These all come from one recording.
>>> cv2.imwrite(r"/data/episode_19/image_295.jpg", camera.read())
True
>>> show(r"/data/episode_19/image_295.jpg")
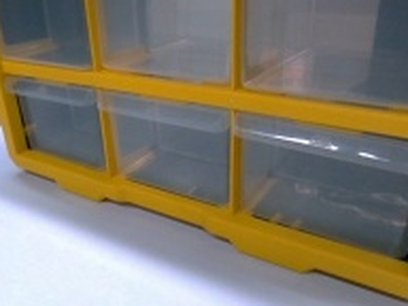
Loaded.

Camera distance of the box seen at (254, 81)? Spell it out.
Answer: Thirty centimetres
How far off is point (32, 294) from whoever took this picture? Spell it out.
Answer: Thirty centimetres
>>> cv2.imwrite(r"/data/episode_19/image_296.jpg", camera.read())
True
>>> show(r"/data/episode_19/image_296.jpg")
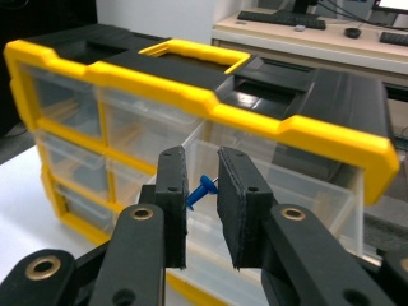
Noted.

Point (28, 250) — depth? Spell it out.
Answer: Forty-three centimetres
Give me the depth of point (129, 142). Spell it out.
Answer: Thirty centimetres
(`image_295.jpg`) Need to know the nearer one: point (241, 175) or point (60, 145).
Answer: Point (241, 175)
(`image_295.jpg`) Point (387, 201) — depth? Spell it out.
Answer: Twenty-nine centimetres
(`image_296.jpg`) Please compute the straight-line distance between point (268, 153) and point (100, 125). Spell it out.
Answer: Nineteen centimetres
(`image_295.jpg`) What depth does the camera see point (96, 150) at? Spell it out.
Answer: Forty-one centimetres
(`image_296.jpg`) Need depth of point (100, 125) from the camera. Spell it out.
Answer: Thirty-one centimetres
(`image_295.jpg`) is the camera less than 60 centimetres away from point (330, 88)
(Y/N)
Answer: Y
